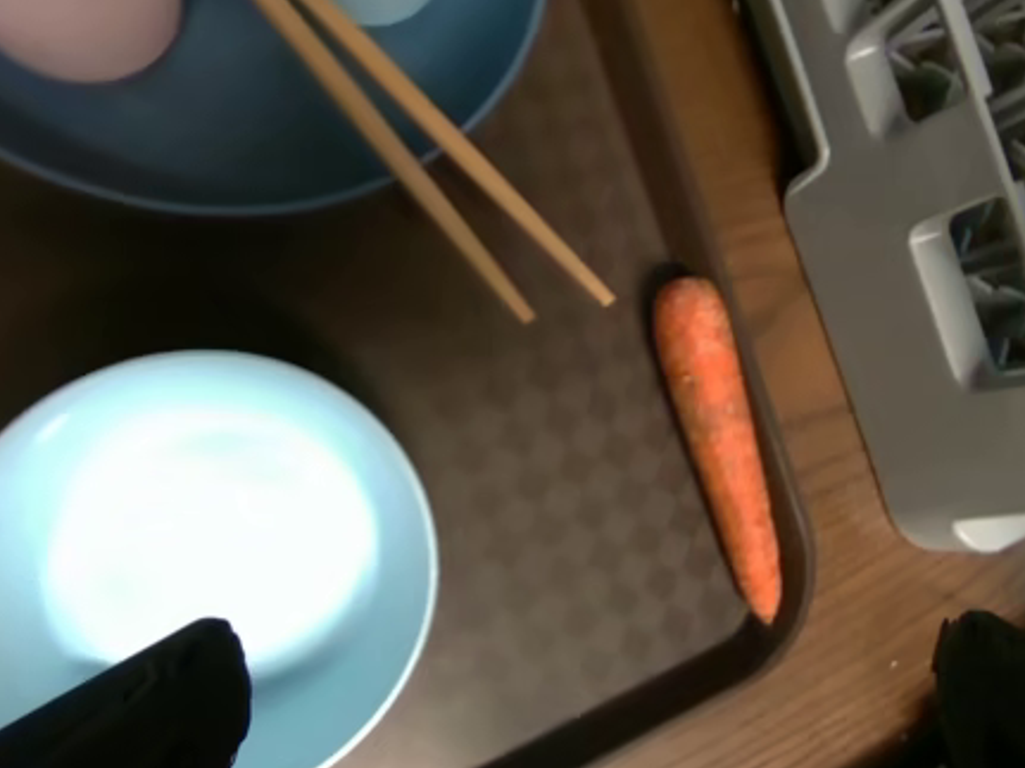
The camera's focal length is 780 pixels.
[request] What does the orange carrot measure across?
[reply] around 2.2 cm
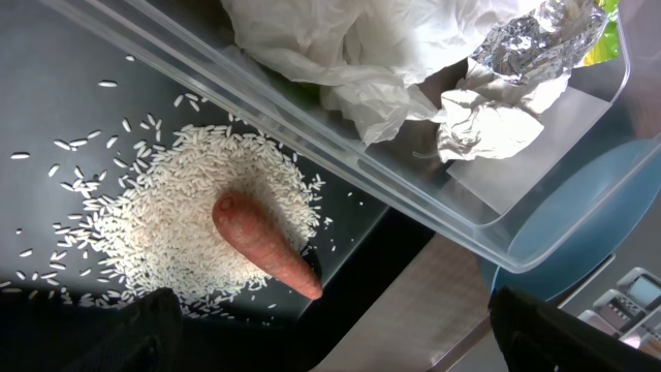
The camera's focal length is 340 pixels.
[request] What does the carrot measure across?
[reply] around 2.3 cm
